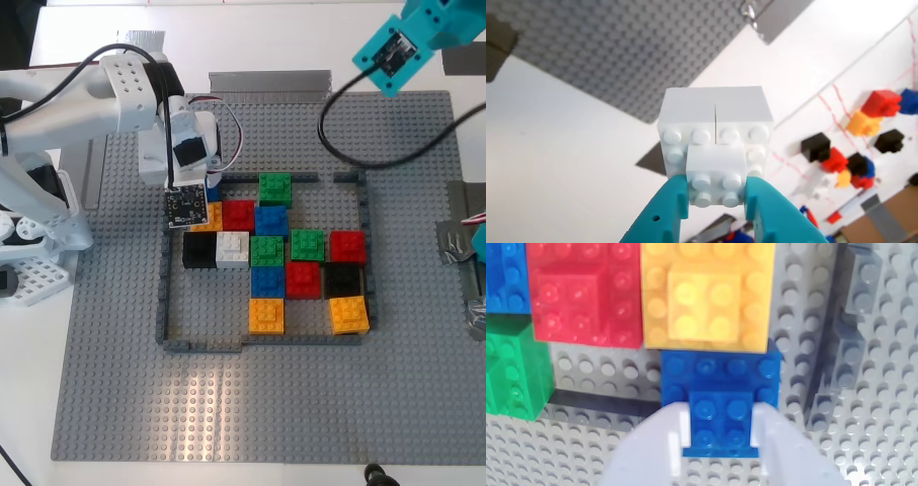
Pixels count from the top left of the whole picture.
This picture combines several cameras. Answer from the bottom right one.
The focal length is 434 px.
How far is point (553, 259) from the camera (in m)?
0.105
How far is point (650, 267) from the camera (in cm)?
10.4
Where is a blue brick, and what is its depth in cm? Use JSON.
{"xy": [720, 384], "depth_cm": 11.8}
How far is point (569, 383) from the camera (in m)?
0.148
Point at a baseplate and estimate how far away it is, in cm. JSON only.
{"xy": [875, 420], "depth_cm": 14.7}
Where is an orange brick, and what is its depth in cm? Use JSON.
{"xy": [707, 290], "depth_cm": 9.7}
